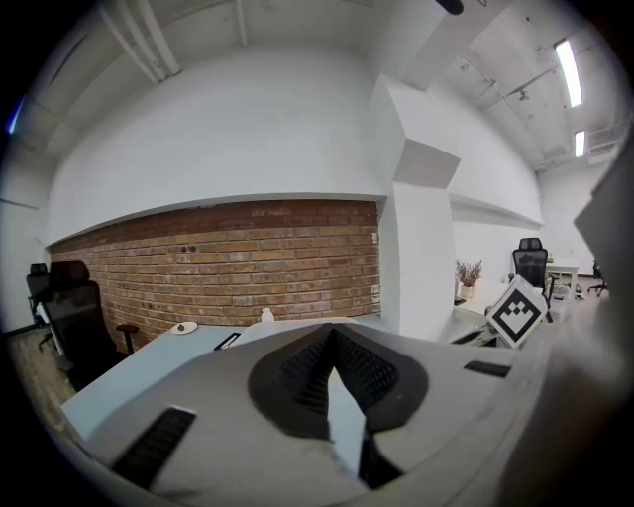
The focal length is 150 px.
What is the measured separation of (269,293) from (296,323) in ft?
1.514

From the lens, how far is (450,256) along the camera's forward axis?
703 millimetres

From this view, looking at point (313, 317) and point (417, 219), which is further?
point (313, 317)

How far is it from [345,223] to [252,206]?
0.511 metres

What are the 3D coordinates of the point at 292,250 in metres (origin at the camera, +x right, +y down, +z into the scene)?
(-0.179, 0.013, 0.759)

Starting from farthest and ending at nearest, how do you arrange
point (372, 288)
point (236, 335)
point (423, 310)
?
point (372, 288) → point (423, 310) → point (236, 335)

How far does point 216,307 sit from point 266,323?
1.993 feet

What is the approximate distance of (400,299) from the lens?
2.132 feet

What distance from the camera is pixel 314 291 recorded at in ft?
2.534

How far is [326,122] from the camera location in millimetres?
667

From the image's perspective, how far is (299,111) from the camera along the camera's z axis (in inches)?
25.29

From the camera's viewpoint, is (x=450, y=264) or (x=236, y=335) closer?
(x=236, y=335)

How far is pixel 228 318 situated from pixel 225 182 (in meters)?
0.705

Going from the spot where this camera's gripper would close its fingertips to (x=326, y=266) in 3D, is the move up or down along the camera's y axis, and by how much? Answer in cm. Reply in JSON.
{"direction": "down", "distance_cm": 5.0}

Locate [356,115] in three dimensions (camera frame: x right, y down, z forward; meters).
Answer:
(0.169, -0.778, 0.698)

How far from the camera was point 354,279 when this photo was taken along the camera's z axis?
810 mm

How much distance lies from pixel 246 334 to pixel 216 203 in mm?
683

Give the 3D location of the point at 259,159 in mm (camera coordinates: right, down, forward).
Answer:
(-323, -416, 611)

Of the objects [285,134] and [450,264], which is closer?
[285,134]

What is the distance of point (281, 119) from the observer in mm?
627

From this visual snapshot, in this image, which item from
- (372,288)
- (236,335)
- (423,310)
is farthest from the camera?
(372,288)

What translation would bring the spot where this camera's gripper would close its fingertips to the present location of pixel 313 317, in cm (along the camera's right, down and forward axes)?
(-8.3, 32.9, 65.7)

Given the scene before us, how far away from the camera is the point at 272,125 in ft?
2.033

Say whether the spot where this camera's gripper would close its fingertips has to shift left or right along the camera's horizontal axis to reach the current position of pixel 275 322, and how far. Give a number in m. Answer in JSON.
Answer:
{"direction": "left", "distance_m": 0.134}

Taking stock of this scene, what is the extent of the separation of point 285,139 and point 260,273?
2.289 ft

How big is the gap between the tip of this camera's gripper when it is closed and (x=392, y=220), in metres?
0.683

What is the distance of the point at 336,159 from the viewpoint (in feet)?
2.208
